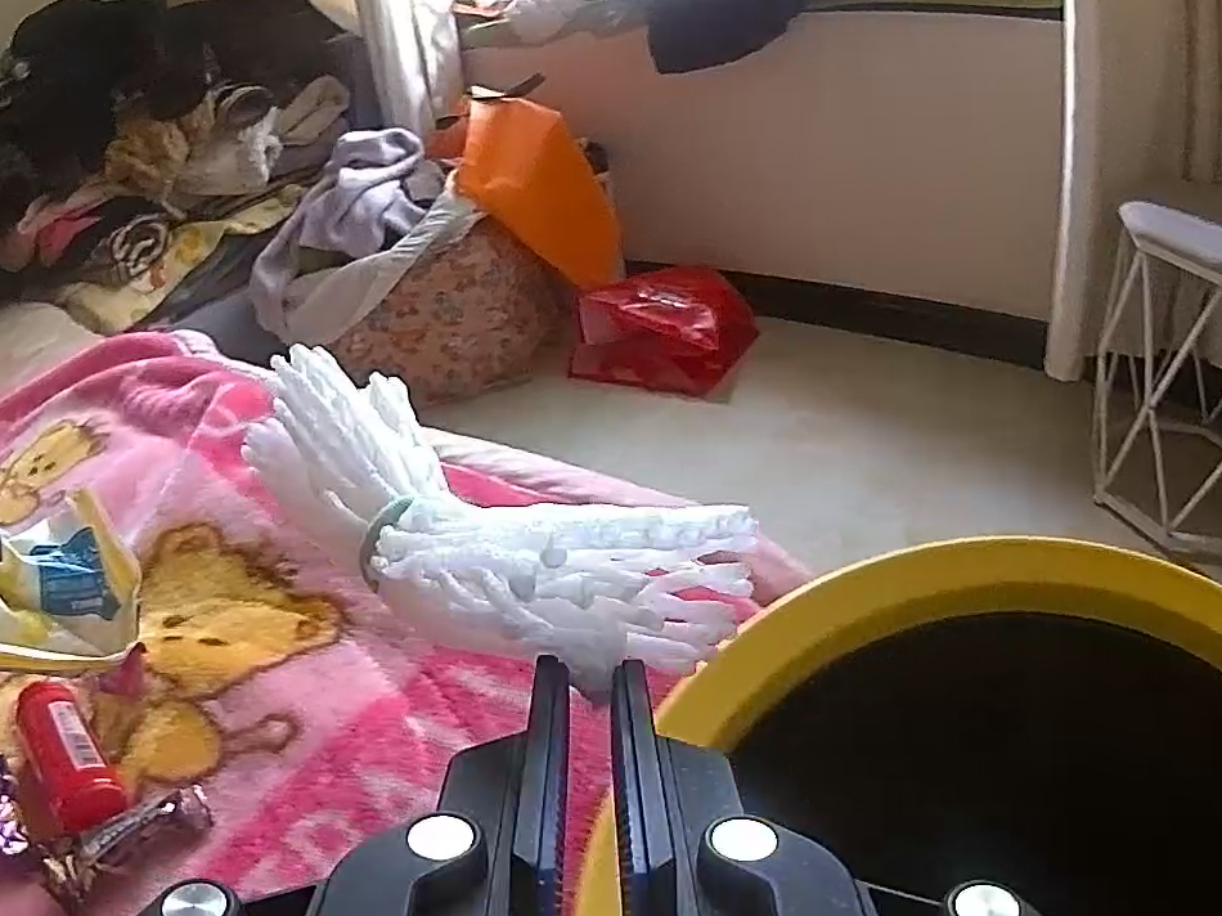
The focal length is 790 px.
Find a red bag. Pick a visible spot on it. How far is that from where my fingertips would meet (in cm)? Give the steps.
Where the fingertips would meet: pixel (598, 707), depth ≈ 12.9 cm
Red bag: pixel (660, 327), depth ≈ 143.9 cm
Ahead = object depth - fingertip depth = 143.9 - 12.9 = 131.0 cm
Right of the fingertips ≈ 12.7 cm
Down from the fingertips ≈ -33.5 cm
Total distance = √(ahead² + right² + down²) = √(131.0² + 12.7² + (-33.5)²) = 135.8 cm
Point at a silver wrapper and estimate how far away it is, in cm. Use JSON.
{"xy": [134, 835], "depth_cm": 23.6}
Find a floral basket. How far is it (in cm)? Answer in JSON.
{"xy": [452, 314], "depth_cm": 144.6}
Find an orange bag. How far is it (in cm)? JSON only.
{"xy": [537, 185], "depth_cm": 141.3}
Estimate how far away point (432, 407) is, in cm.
154.9
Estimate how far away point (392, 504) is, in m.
0.16
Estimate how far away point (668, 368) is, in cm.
144.9
